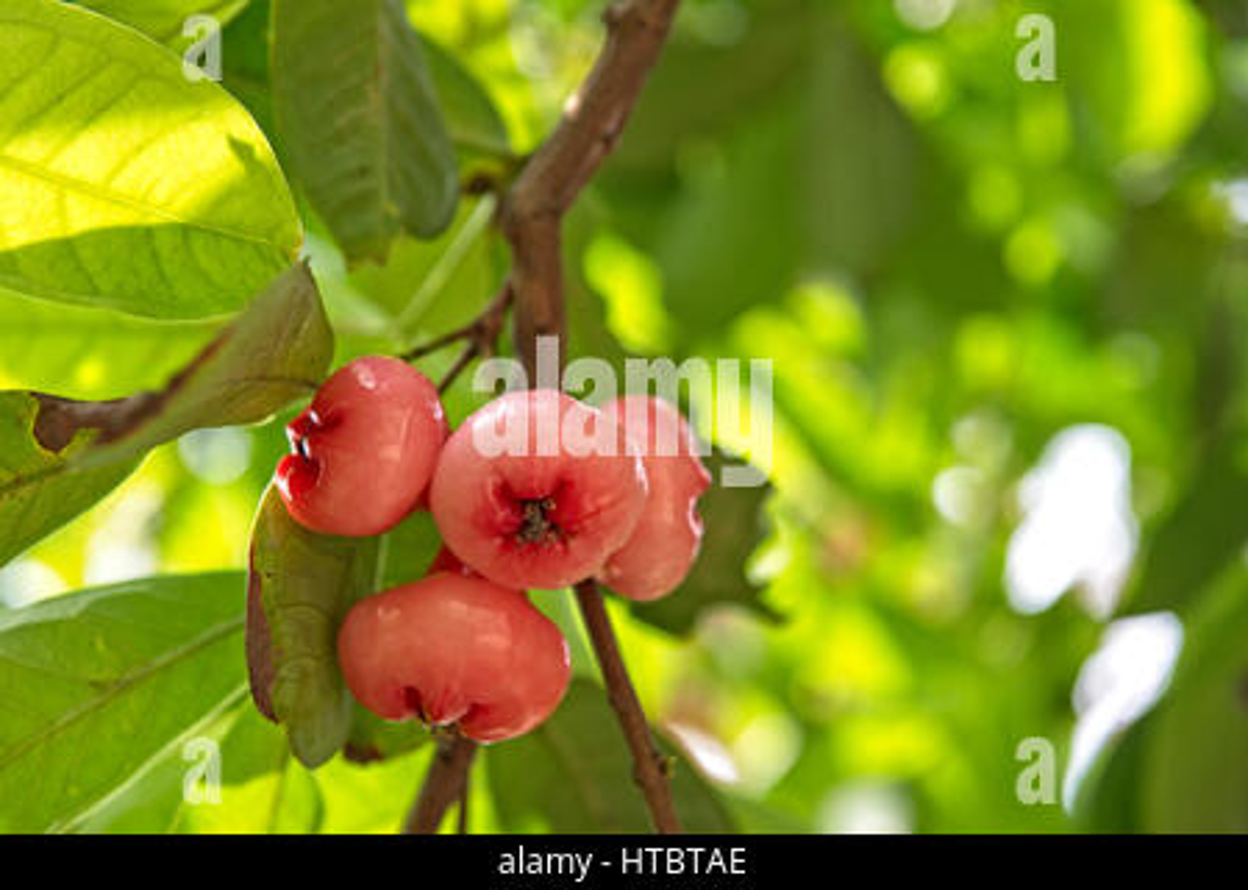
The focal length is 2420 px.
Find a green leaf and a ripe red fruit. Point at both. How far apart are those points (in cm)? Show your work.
Green leaf: pixel (304, 627), depth ~ 46.2 cm
Ripe red fruit: pixel (454, 657), depth ~ 45.8 cm
Difference in the image plane ~ 3.0 cm
Depth difference = 46.2 - 45.8 = 0.4 cm
Distance = sqrt(difference in the image plane**2 + depth difference**2) = sqrt(3.0**2 + 0.4**2) = 3.0 cm
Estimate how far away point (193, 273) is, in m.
0.466
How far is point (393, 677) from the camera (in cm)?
45.9
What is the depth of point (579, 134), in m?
0.554
